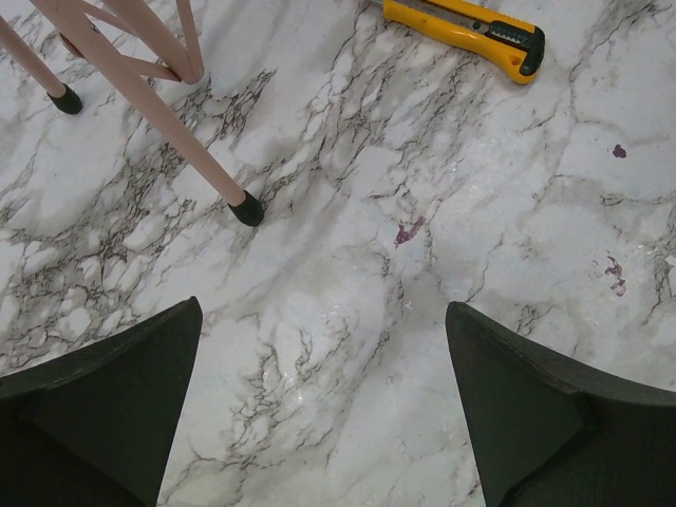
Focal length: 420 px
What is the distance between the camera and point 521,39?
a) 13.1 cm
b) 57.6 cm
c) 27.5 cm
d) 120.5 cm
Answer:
c
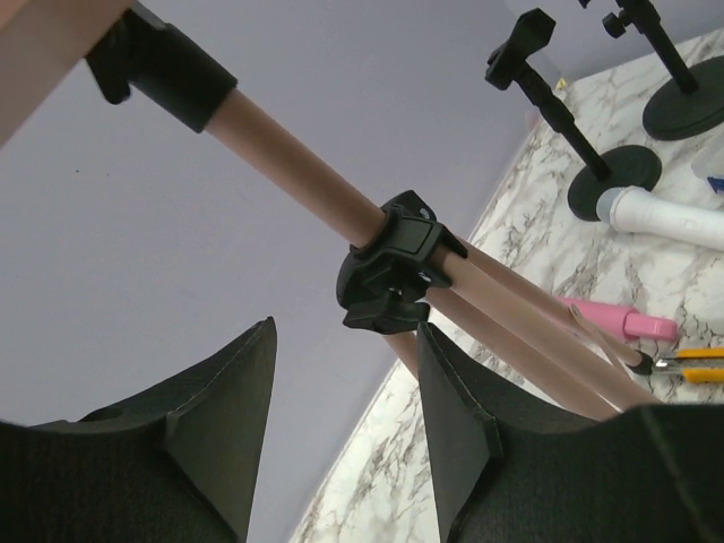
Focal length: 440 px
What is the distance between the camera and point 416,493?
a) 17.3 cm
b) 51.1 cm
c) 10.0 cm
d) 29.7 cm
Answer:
b
